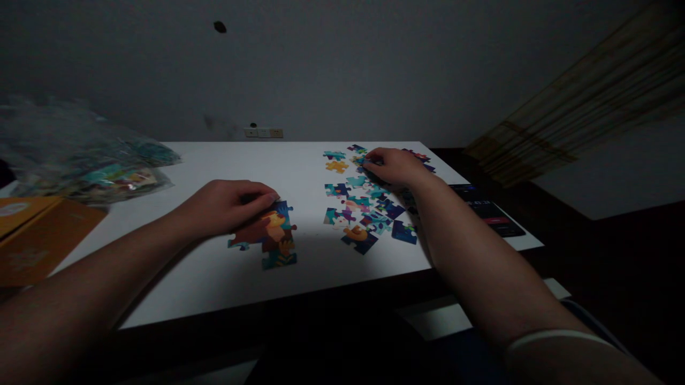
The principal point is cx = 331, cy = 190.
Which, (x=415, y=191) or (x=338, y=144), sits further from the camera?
(x=338, y=144)

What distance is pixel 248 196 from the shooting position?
9.13 inches

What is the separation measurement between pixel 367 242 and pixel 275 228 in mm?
150

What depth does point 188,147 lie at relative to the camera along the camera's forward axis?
1.297 feet

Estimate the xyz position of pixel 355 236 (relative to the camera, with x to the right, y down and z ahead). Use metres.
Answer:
(0.040, 0.100, 0.271)

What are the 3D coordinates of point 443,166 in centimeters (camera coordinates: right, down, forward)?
(30.4, -8.4, 45.0)

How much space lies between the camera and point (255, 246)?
0.244 meters

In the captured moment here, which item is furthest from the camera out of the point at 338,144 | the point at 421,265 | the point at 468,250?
the point at 338,144

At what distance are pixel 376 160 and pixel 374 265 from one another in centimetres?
27.4

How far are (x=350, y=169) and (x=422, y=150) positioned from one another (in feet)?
0.894

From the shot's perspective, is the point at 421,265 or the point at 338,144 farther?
the point at 338,144

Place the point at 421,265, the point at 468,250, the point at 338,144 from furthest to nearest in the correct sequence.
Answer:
1. the point at 338,144
2. the point at 421,265
3. the point at 468,250

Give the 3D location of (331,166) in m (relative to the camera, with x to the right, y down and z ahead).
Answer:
(-0.002, -0.076, 0.401)

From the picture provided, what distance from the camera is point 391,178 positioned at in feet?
1.031

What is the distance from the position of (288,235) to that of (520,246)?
0.407 meters

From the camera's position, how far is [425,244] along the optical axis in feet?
0.878

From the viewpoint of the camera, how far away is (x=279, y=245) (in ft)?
0.815

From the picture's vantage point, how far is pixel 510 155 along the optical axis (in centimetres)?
145.5

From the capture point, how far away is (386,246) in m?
0.264

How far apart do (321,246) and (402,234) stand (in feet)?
0.468

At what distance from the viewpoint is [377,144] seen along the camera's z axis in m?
0.536

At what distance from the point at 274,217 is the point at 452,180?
42.8 centimetres

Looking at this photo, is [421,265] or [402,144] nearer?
[421,265]
